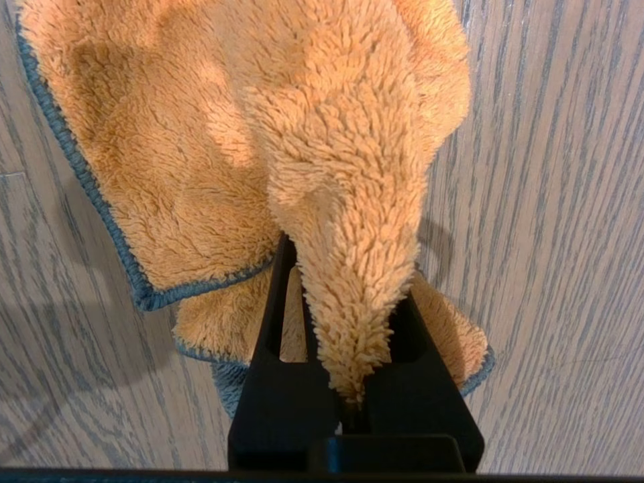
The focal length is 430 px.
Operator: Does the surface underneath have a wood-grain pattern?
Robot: Yes, it does.
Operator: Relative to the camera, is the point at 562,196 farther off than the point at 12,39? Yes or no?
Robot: Yes
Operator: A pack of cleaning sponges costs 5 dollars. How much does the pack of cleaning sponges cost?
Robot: 5 dollars
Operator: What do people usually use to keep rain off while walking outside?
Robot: An umbrella
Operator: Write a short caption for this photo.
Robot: A black gripper pinches a fluffy orange cloth with blue-grey edging above a wood-grain surface.
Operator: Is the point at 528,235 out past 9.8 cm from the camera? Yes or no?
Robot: Yes
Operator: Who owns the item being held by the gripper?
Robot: The photo can't show that.
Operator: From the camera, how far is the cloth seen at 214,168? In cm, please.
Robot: Depth: 11.5 cm.
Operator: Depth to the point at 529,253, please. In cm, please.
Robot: Somewhere near 18.5 cm.
